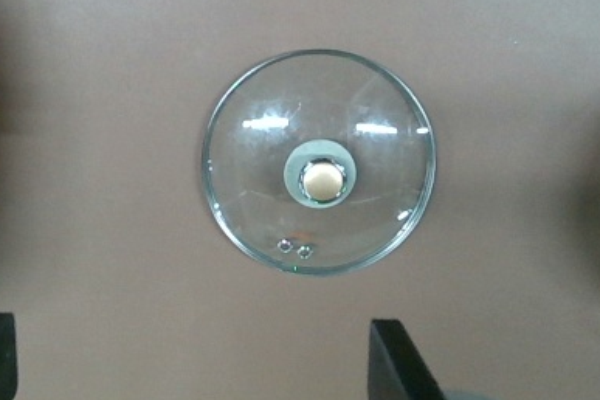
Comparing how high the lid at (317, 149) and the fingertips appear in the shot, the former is higher.
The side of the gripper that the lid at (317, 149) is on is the right.
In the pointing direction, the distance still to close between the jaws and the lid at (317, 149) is 42.7 cm.
